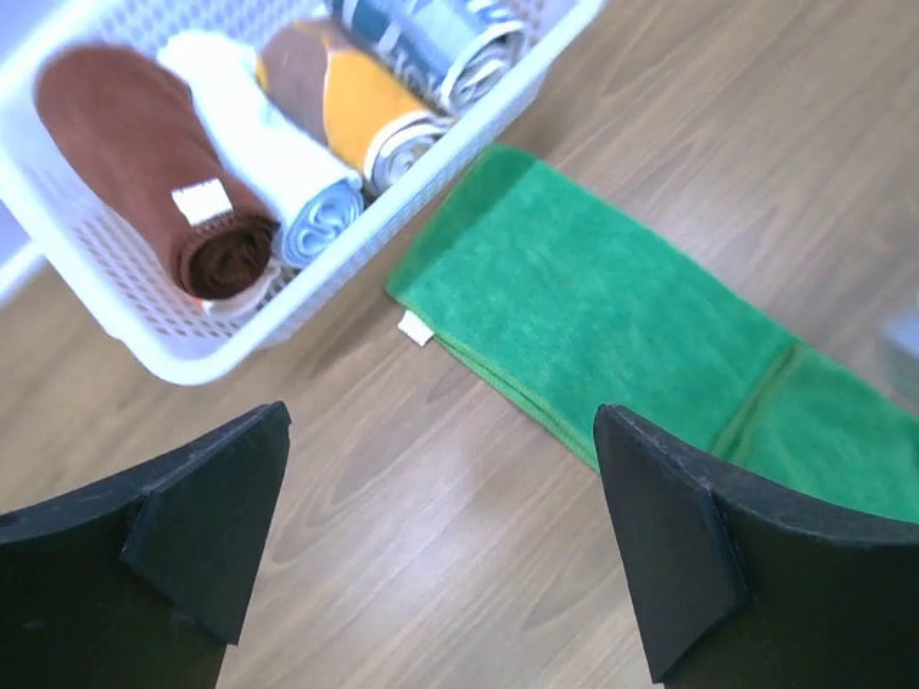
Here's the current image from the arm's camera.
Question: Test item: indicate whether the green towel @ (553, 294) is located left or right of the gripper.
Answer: Right

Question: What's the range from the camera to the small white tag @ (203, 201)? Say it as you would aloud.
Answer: Thirty-one centimetres

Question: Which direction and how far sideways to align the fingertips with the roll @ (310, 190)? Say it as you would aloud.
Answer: Left by nine centimetres

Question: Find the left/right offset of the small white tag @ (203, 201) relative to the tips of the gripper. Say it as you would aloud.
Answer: Left by fourteen centimetres

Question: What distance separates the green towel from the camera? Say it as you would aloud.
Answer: Thirty-nine centimetres

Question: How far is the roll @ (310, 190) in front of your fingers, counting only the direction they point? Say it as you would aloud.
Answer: Twenty-two centimetres

